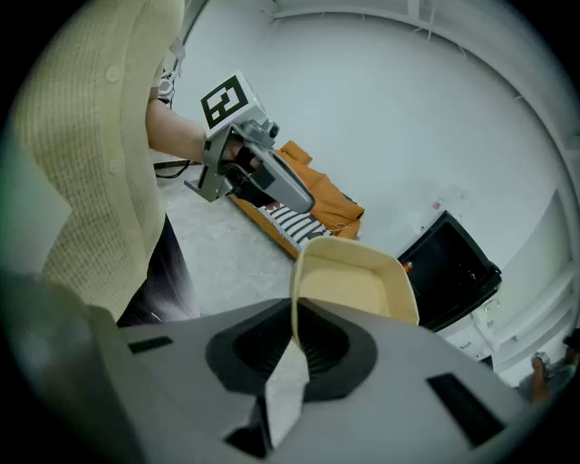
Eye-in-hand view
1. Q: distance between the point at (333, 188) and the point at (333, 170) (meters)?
Roughly 0.213 meters
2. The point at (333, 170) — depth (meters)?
Roughly 1.265 meters
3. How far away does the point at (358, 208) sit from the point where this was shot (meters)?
Roughly 1.122 meters
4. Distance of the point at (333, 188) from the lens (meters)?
Roughly 1.202 meters
